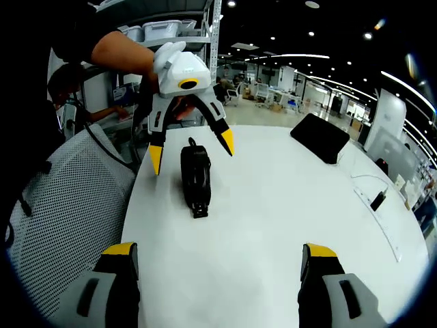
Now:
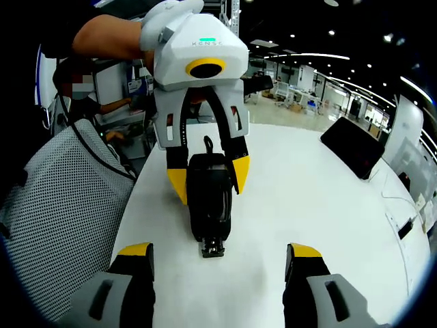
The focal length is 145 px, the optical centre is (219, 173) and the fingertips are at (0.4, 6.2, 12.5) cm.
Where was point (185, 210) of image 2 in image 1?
[181, 189]
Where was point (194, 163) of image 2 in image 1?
[184, 151]
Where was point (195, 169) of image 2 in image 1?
[185, 154]
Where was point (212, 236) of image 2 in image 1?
[198, 202]
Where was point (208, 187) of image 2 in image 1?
[194, 163]
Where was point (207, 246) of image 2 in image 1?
[195, 208]
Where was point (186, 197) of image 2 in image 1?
[181, 174]
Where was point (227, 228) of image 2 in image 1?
[209, 194]
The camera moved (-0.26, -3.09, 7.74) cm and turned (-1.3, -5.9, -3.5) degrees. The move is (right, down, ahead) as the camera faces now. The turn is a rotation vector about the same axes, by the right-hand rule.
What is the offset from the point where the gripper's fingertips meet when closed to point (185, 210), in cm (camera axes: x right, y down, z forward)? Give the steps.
Same point in image 1: (181, 189)
Lens distortion: small
Corrected for the turn = (181, 189) rotated by (1.3, 5.9, 3.5) degrees = (196, 184)
Parallax in y = 184 - 210 = -26 px
Pixels from centre = 184 - 173 = 11 px
Depth = (focal length × move down - pixels from centre × move ahead) / parallax = (145 × (-3.09) - 11 × 7.74) / (-26) = (-448.05 - 85.14) / (-26) = -533.19 / (-26) = 20.5 cm
Right of the camera ≈ -5.1 cm
Down from the camera ≈ 5.5 cm
From the fingertips = (right, down, depth) - fingertips = (-5.1, 5.5, 20.5) - (0.4, 6.2, 12.5) = (-5.5, -0.7, 8.0) cm
If I closed now, would that point be between the fingertips? no
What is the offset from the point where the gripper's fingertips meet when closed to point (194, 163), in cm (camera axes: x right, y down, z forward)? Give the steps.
Same point in image 1: (184, 151)
Lens distortion: small
Corrected for the turn = (184, 151) rotated by (1.3, 5.9, 3.5) degrees = (201, 146)
Parallax in y = 146 - 163 = -17 px
Pixels from centre = 146 - 173 = -27 px
Depth = (focal length × move down - pixels from centre × move ahead) / parallax = (145 × (-3.09) - (-27) × 7.74) / (-17) = (-448.05 - (-208.98)) / (-17) = -239.07 / (-17) = 14.1 cm
Right of the camera = (x - centre x) × depth / focal length = (194 - 219) × 14.1 / 145 = -2.4 cm
Down from the camera = (y - centre y) × depth / focal length = (163 - 173) × 14.1 / 145 = -1.0 cm
From the fingertips = (right, down, depth) - fingertips = (-2.4, -1.0, 14.1) - (0.4, 6.2, 12.5) = (-2.8, -7.2, 1.6) cm
If I closed now, would that point be between the fingertips? no
